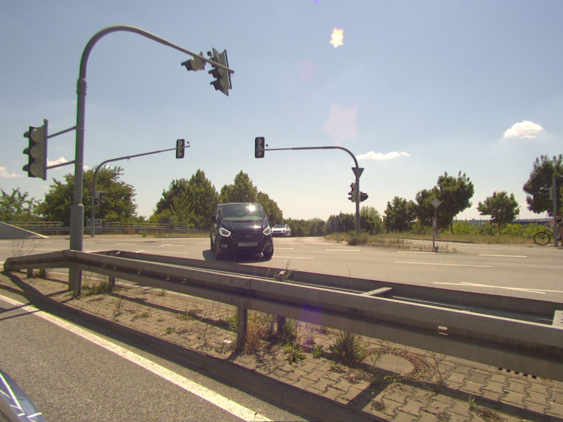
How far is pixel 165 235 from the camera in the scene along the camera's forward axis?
30.8 meters

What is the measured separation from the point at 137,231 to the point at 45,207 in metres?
8.51

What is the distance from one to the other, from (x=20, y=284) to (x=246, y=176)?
130 feet

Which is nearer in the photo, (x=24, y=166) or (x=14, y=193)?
(x=24, y=166)

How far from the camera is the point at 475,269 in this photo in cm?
933

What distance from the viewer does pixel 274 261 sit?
11.4 metres

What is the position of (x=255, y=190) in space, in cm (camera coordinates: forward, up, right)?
(4583, 268, -342)

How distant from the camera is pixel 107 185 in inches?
1353

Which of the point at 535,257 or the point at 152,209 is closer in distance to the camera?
the point at 535,257

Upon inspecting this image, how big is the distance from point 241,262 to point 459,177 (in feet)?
133

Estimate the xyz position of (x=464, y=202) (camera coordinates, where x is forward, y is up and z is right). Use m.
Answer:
(42.72, 0.99, 22.36)

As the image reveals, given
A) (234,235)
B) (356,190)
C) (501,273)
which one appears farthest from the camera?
(356,190)

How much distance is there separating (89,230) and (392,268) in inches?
1105

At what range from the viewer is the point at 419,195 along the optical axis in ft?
195

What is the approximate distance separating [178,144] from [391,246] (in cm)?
1656

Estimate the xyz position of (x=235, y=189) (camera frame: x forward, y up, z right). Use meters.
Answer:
(44.57, 2.61, -5.80)

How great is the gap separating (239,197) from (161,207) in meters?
9.59

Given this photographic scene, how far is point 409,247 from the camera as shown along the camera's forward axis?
15194mm

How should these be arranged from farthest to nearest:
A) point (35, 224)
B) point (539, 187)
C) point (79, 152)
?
1. point (539, 187)
2. point (35, 224)
3. point (79, 152)

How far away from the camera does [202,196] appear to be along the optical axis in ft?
149

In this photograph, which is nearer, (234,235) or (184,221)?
(234,235)

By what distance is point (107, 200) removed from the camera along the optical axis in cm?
3251

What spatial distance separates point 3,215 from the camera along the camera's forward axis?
31.6 metres
